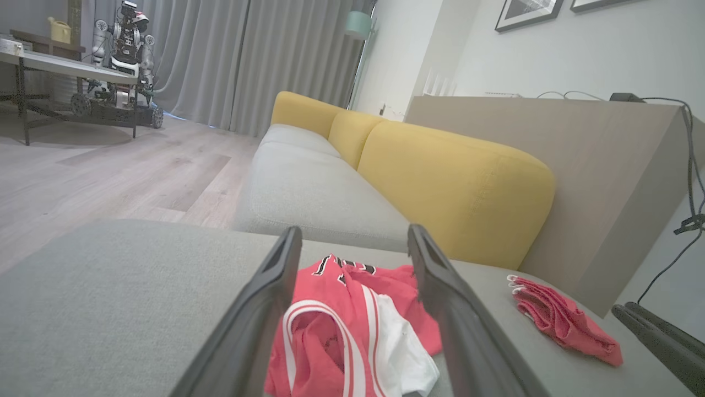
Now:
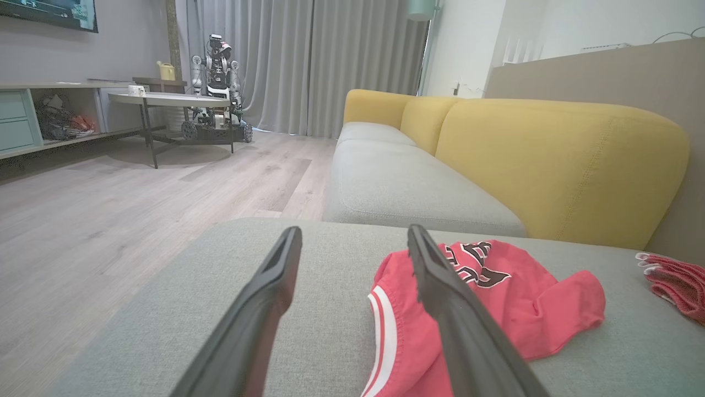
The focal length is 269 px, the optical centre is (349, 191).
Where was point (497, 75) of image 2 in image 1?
[417, 104]
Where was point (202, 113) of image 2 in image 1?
[102, 87]
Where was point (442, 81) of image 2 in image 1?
[371, 99]
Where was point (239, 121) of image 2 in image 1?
[147, 103]
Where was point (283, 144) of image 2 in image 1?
[200, 136]
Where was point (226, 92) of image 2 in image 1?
[134, 68]
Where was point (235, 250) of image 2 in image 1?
[100, 260]
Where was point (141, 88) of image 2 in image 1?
[18, 45]
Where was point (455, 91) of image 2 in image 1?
[381, 111]
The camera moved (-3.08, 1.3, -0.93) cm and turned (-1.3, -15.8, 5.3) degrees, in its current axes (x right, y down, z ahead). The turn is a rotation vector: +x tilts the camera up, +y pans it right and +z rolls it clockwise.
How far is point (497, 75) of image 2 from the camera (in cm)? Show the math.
Same point in image 1: (417, 104)
Lens distortion: small
Without the rotation = (417, 104) rotated by (1.3, 15.8, -5.3) degrees = (495, 76)
Shift in x = 495 - 497 = -2 px, too small to triangulate
Depth ~ 163.4 cm
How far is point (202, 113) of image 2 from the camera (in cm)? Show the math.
Same point in image 1: (102, 87)
Lens distortion: too large to triangulate
Depth ~ 266.9 cm
